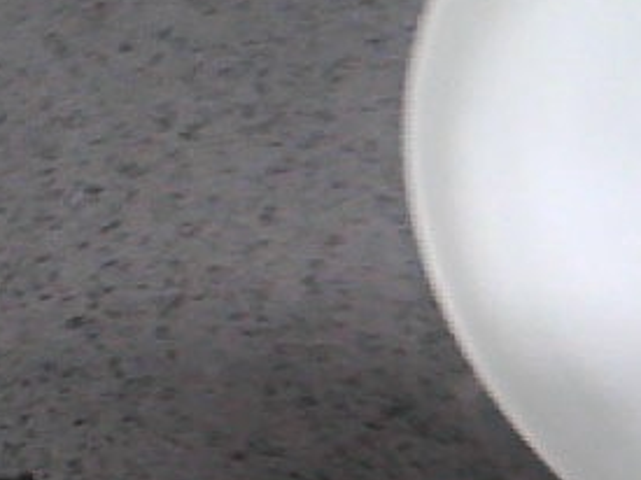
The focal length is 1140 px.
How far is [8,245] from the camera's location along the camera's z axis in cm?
24.7

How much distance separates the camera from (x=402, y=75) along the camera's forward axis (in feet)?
0.830

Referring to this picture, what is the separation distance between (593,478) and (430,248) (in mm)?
52

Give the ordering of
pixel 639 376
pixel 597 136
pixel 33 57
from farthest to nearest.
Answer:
1. pixel 33 57
2. pixel 597 136
3. pixel 639 376

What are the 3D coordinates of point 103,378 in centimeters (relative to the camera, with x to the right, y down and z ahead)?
(-4.4, 2.8, 23.2)

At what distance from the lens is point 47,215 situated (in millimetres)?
249

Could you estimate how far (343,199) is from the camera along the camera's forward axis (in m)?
0.243

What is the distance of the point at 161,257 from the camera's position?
242mm

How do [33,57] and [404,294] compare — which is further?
[33,57]

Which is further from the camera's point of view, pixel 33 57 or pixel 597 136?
pixel 33 57

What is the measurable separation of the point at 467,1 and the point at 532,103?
25 millimetres

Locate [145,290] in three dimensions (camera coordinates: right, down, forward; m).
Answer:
(-0.036, 0.011, 0.239)

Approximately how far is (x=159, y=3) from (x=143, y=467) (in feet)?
0.354

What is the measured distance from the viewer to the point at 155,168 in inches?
9.85

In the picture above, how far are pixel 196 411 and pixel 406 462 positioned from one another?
0.043m

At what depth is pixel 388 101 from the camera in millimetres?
251

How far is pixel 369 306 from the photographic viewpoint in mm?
232

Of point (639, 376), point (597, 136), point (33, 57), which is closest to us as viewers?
point (639, 376)

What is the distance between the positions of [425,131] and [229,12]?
0.211 ft

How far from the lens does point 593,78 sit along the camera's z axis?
243 millimetres

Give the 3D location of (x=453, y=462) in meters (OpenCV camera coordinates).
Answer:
(0.026, 0.043, 0.217)

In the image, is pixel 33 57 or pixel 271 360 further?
pixel 33 57
